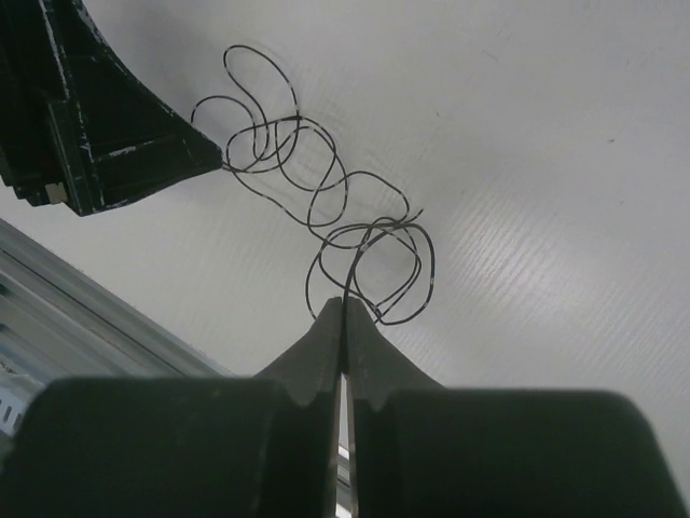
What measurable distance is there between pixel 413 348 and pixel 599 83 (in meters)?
0.20

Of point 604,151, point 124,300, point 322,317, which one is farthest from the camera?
point 124,300

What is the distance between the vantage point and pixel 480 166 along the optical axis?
27.3 cm

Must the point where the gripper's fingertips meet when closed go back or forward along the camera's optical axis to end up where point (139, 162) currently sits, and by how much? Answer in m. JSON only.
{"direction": "forward", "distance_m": 0.056}

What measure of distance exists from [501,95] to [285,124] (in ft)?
0.46

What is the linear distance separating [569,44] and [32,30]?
27.5 cm

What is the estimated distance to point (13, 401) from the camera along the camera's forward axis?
1.148ft

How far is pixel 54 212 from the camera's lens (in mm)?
319

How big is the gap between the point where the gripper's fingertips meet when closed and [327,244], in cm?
14.7

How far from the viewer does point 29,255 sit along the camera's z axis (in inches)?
13.00

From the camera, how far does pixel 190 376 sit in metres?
0.32

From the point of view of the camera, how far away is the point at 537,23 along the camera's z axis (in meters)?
0.26

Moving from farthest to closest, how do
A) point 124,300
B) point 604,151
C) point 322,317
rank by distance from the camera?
point 124,300 > point 604,151 > point 322,317

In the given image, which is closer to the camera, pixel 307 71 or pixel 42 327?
pixel 307 71

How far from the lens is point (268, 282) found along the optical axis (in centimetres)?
30.2

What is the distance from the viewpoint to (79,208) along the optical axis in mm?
186

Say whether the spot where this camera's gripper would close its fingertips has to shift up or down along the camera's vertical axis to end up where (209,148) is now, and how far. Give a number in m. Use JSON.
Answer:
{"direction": "up", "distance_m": 0.080}

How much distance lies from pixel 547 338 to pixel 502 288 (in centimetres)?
4.4

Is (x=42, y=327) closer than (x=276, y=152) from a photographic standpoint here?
No

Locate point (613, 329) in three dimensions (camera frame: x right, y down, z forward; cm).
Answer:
(17.1, 4.6, 27.4)

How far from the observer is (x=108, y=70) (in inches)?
7.20

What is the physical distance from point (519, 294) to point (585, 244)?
2.03 inches

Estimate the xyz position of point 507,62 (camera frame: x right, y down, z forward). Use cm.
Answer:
(9.7, -12.2, 26.3)

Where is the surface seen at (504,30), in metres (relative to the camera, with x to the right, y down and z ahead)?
(0.095, -0.140, 0.261)

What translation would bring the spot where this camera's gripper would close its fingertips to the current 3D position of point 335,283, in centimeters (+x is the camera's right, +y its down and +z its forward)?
(-0.8, -0.1, 14.6)

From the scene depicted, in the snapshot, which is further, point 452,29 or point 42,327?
point 42,327

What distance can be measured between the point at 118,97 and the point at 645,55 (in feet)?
0.96
